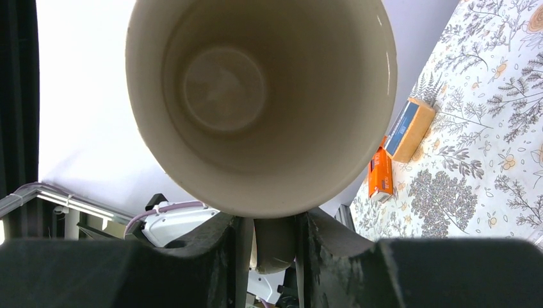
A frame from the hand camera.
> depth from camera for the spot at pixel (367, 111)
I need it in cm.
around 9.9 centimeters
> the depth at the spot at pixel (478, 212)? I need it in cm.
around 31.8 centimeters
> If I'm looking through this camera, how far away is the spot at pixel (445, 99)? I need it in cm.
around 46.5 centimeters
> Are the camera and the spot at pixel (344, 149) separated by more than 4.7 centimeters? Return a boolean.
true
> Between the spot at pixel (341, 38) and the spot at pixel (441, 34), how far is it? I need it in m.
around 0.581 meters
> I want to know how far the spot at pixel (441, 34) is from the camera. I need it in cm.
around 55.3 centimeters
